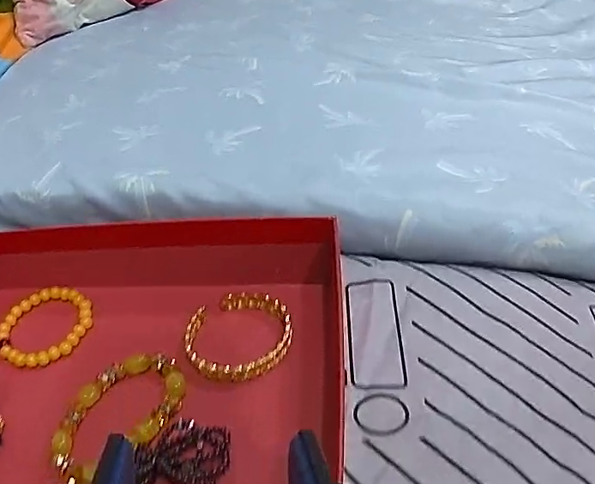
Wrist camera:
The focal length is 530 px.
* **deeper of the surface at 292,4 and the surface at 474,373:** The surface at 292,4
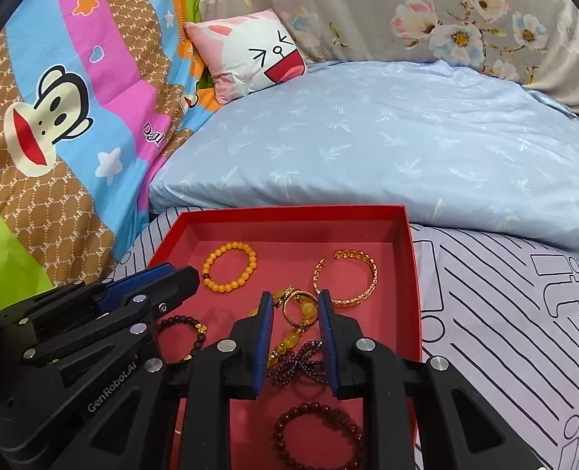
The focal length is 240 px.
* **deeper of the surface at 124,319 and the surface at 313,99:** The surface at 313,99
